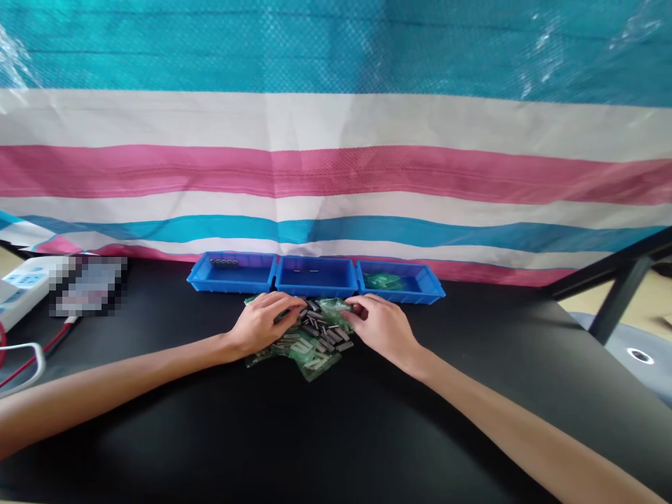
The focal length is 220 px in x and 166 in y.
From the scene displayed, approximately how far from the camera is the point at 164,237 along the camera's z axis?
32.7cm

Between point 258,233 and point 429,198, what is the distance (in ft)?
0.877

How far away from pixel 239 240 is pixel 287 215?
14.2cm

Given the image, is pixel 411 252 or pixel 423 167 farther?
pixel 411 252

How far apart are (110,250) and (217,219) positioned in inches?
12.00

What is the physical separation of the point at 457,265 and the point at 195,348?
1.720ft

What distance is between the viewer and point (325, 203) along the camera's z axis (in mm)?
310

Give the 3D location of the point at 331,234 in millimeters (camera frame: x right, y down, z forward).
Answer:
(-11, -41, 394)

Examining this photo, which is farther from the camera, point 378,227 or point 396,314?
point 378,227

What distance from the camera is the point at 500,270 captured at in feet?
1.693

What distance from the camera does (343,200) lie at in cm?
31.4

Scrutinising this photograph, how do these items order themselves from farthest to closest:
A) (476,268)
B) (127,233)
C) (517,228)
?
1. (476,268)
2. (517,228)
3. (127,233)

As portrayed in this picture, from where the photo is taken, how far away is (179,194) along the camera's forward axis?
10.31 inches

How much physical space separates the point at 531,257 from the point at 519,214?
0.175 metres

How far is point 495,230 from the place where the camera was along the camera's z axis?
40.6cm

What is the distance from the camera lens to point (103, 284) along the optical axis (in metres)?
0.369

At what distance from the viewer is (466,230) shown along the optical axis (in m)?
0.408

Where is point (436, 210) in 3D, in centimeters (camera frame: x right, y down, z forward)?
(14.7, -8.3, 35.6)

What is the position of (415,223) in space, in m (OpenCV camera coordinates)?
(0.127, -0.063, 0.386)

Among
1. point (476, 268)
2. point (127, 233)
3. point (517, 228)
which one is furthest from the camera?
point (476, 268)

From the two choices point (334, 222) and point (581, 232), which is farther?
point (581, 232)

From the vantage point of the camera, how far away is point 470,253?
472mm

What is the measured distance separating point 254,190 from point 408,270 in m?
0.369
